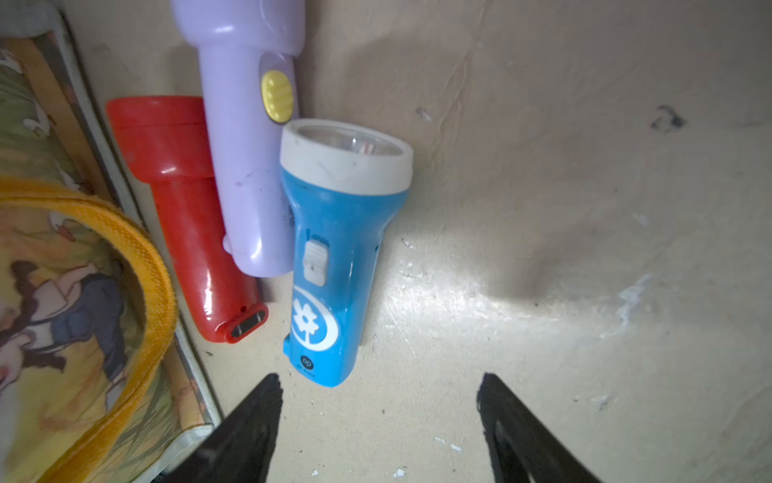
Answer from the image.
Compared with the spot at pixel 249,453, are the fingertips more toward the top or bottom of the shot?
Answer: Top.
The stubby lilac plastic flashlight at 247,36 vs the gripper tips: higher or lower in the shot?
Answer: Higher.
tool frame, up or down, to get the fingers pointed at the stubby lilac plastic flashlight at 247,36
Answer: up
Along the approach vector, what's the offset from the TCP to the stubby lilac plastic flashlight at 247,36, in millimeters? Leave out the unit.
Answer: 47
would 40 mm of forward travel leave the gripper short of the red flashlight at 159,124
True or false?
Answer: True.
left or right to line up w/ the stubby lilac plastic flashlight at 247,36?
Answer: left
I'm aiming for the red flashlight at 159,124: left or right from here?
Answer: left
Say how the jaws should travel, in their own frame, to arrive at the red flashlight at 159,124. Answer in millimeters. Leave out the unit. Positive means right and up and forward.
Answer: [-94, 77, 57]
